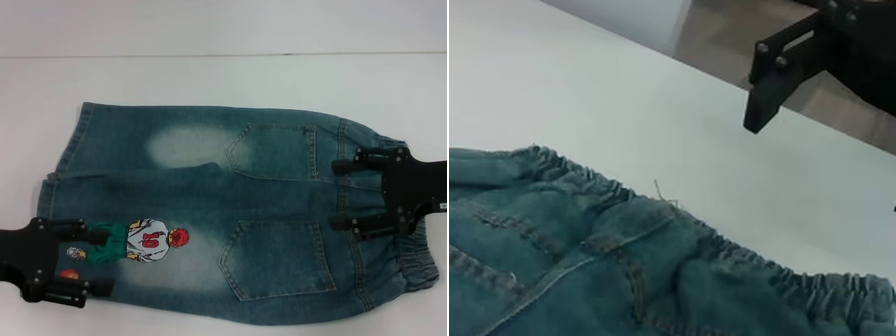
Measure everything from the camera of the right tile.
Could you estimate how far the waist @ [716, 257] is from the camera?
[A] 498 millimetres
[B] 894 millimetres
[A] 498 millimetres
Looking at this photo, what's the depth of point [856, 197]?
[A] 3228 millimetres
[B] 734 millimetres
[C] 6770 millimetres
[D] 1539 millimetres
[B] 734 millimetres
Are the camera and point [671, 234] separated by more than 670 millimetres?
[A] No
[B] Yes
[A] No
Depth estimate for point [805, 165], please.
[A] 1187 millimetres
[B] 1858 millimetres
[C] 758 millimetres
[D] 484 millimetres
[C] 758 millimetres
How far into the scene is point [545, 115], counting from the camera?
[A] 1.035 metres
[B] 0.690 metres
[B] 0.690 metres
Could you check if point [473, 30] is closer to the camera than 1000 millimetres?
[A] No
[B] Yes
[B] Yes
